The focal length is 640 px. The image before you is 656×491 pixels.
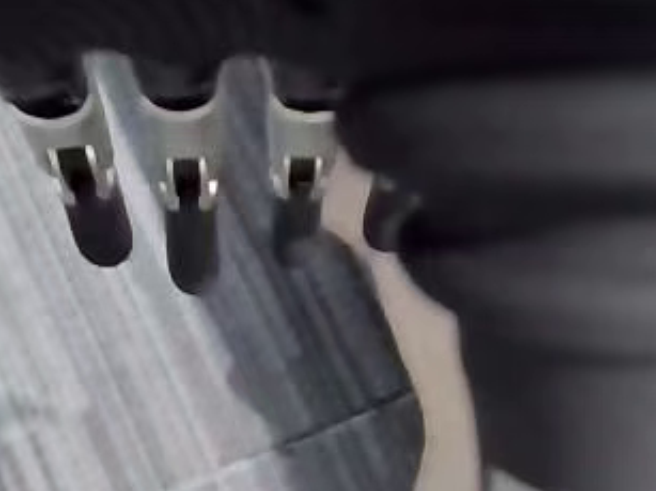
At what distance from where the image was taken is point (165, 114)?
5.81 inches

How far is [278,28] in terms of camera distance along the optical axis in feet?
0.223

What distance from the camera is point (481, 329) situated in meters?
0.065

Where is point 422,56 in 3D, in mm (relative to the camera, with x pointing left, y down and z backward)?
(-7, -15, -58)

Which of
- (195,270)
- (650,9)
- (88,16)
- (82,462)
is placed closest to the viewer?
(650,9)

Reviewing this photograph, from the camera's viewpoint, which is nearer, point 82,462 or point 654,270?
point 654,270

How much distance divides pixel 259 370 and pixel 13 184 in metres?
0.314

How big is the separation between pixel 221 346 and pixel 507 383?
626 millimetres

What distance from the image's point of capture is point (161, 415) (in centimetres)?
62.7

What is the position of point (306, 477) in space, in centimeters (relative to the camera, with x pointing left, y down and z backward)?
(2.1, 24.6, -66.0)

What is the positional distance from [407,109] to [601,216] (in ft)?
0.060

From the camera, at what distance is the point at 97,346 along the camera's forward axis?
2.051 feet

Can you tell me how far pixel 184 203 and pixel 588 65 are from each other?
5.23 inches

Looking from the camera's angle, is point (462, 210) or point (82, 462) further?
point (82, 462)

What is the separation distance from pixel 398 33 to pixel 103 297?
0.634m

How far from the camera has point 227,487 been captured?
629 millimetres

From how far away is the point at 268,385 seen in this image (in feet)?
2.216

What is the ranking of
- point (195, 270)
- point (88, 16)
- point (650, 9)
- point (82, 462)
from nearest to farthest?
1. point (650, 9)
2. point (88, 16)
3. point (195, 270)
4. point (82, 462)

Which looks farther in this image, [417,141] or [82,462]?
[82,462]

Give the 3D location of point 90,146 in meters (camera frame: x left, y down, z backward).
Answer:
(0.050, -0.021, -0.139)

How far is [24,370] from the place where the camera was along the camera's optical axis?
23.30 inches

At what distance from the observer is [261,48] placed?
0.240ft

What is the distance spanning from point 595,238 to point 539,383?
15 millimetres
